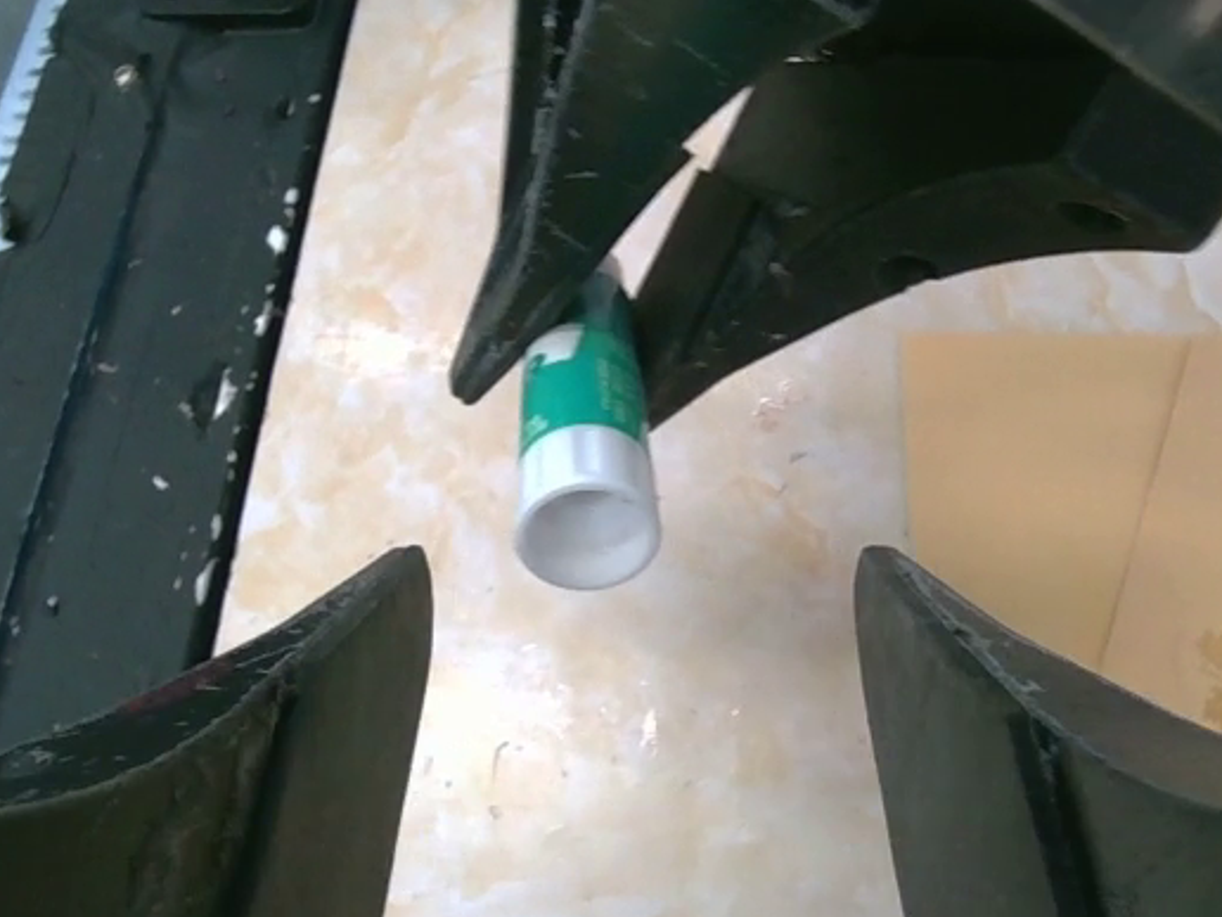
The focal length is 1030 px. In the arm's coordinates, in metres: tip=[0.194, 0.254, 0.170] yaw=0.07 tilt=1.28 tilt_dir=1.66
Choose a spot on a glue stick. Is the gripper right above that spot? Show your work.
Glue stick: at (590, 531)
Going straight down, the gripper lands at: (643, 574)
Offset right in the image ≈ -0.006 m
Offset up in the image ≈ 0.000 m
Image right, in the arm's axes = (cos(yaw), sin(yaw)) = (cos(0.07), sin(0.07)) = (0.998, 0.070)
Image up, in the arm's axes = (-sin(yaw), cos(yaw)) = (-0.070, 0.998)
Move = offset right · image right + offset up · image up = -0.006 · (0.998, 0.070) + 0.000 · (-0.070, 0.998) = (-0.006, 0.000) m
New position = tip + move = (0.194, 0.254) + (-0.006, 0.000) = (0.188, 0.254) m
Length of the move = √((-0.006)² + 0.000²) = 0.006 m
Lined up (within 0.02 m)? 0.006 < 0.02, so yes
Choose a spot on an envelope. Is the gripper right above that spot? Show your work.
Envelope: at (1092, 472)
Going straight down, the gripper lands at: (643, 574)
Offset right in the image ≈ 0.128 m
Offset up in the image ≈ 0.073 m
Image right, in the arm's axes = (cos(yaw), sin(yaw)) = (cos(0.07), sin(0.07)) = (0.998, 0.070)
Image up, in the arm's axes = (-sin(yaw), cos(yaw)) = (-0.070, 0.998)
Move = offset right · image right + offset up · image up = 0.128 · (0.998, 0.070) + 0.073 · (-0.070, 0.998) = (0.123, 0.082) m
New position = tip + move = (0.194, 0.254) + (0.123, 0.082) = (0.317, 0.336) m
Length of the move = √(0.123² + 0.082²) = 0.148 m
Lined up (within 0.02 m)? 0.148 ≥ 0.02, so no
